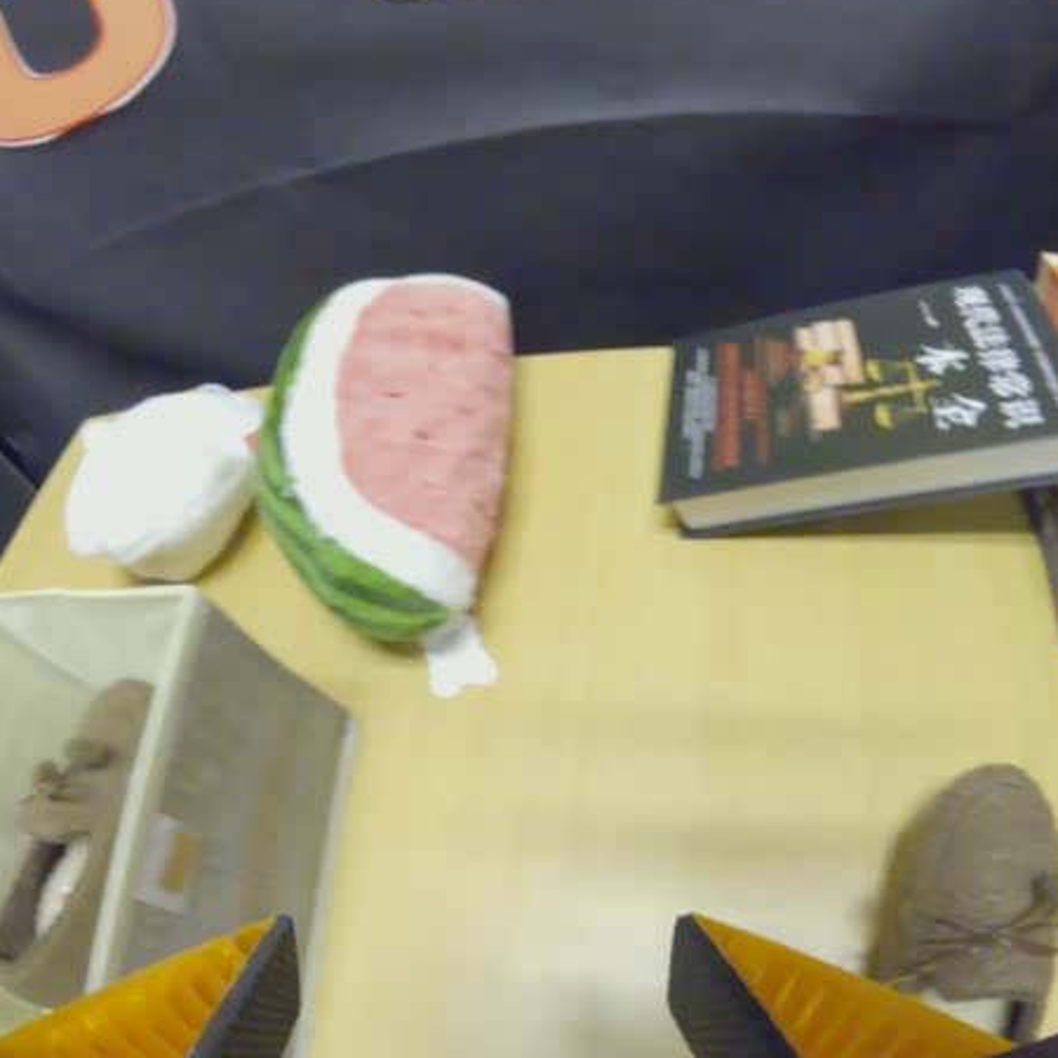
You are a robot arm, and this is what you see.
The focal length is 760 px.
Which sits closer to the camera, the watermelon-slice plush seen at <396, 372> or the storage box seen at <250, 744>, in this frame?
The storage box.
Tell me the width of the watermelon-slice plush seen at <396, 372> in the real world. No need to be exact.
138 mm.
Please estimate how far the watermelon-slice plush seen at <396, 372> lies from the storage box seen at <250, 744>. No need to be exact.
258 mm.
